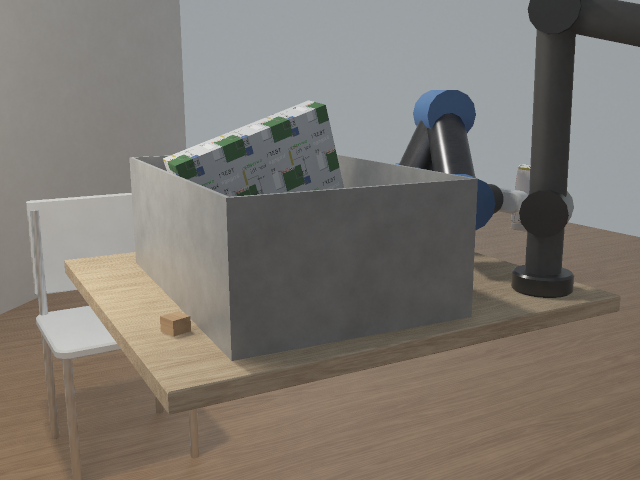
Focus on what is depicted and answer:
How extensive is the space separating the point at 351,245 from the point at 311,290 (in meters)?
0.085

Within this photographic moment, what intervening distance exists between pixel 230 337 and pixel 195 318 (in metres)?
0.166

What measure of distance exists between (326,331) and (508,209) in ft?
2.062

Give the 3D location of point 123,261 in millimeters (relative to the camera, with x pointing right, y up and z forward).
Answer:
(-414, -45, 1457)

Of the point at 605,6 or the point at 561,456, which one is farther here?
the point at 561,456

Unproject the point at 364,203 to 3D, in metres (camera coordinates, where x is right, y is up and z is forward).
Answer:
(0.062, 0.051, 0.967)

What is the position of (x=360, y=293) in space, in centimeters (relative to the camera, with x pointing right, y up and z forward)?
(5.8, -7.7, 99.3)

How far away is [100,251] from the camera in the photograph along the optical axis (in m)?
2.421

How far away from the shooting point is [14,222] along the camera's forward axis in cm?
388.2

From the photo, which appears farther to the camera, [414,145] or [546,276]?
[414,145]

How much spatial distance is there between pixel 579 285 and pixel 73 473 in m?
1.623

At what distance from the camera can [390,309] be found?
102.2 cm

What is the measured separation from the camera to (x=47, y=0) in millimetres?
4066

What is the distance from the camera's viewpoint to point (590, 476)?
2198mm

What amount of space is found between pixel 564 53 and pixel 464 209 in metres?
0.323

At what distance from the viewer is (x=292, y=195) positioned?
0.915 meters

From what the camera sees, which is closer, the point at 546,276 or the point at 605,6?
the point at 605,6

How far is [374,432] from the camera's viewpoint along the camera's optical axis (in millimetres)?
2485

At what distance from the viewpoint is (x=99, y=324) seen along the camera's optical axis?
2.255m

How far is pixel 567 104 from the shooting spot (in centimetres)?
114.6

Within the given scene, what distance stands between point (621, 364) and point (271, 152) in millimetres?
2455

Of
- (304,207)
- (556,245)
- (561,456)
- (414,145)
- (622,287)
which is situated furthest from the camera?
(622,287)

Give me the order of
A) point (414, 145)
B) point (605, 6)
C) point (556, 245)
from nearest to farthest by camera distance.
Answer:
point (605, 6)
point (556, 245)
point (414, 145)
